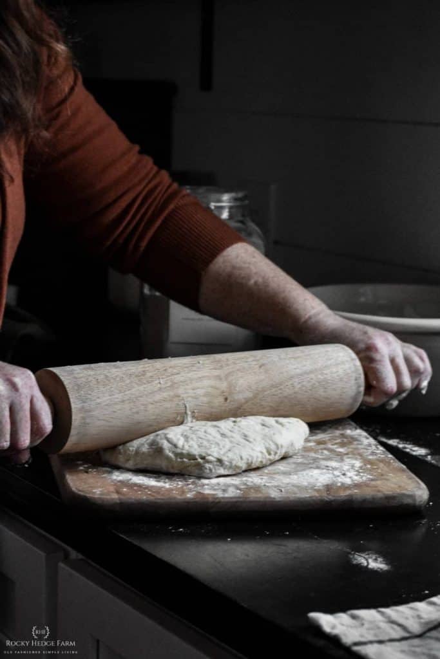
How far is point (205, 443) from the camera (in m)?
1.395
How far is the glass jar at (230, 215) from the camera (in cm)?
189.7
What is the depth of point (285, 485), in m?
1.364
